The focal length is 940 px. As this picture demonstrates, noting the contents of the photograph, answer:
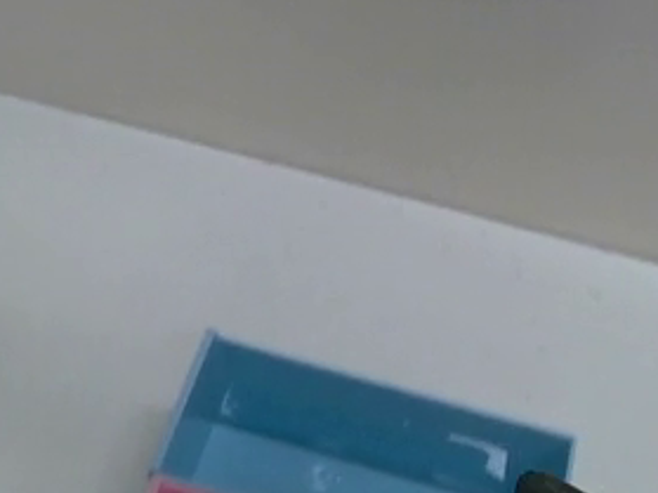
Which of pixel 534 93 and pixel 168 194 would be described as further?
pixel 168 194

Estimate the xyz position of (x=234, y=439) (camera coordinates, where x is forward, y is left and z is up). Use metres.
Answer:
(0.452, 0.047, -0.095)

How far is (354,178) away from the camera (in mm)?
573

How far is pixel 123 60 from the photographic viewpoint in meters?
0.549

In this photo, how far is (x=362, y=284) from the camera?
52.8 centimetres

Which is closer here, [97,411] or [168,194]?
[97,411]

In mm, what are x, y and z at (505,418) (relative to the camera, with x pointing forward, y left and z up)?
(398, -75, -74)

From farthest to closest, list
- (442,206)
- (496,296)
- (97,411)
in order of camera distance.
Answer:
1. (442,206)
2. (496,296)
3. (97,411)

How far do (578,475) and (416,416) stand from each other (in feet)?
0.361

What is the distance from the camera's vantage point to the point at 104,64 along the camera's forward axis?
554 millimetres

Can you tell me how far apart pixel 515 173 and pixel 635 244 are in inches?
3.37

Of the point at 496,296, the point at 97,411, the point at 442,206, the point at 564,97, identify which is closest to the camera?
the point at 97,411

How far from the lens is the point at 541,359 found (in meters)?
0.508

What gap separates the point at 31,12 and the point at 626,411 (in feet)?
1.292

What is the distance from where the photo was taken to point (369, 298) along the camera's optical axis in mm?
522

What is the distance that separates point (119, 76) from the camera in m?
0.559

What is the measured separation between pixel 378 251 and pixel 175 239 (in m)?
0.116

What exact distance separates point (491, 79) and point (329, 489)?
8.85 inches

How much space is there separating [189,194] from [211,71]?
7.1 cm

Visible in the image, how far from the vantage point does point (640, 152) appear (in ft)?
1.666

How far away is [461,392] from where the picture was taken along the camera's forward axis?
0.489 meters

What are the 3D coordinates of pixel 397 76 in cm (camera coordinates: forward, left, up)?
(51.1, -3.5, 8.8)
